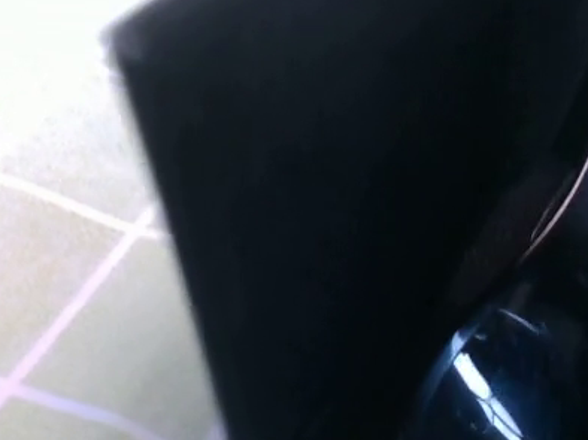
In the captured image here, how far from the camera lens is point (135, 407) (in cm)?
17.0

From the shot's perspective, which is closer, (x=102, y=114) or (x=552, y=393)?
(x=552, y=393)

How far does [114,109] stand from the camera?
231 millimetres

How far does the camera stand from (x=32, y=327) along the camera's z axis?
181mm

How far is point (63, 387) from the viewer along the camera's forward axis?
0.564ft

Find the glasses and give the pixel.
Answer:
(527, 394)

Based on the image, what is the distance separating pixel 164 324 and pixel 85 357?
1.7cm

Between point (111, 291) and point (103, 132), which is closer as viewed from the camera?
point (111, 291)

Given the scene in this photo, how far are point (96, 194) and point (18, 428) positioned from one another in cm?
6.2

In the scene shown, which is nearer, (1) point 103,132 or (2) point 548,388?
(2) point 548,388

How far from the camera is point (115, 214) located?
0.205m

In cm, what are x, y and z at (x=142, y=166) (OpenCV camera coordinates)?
(-3.6, -1.3, 21.8)

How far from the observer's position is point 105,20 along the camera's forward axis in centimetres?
25.7

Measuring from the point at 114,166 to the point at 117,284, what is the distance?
37 mm

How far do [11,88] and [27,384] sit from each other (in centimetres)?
9.0

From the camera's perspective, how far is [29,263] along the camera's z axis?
7.58 inches

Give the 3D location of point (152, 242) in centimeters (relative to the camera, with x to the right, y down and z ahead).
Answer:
(-3.1, 0.5, 20.1)

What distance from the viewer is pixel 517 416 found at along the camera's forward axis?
0.399 ft
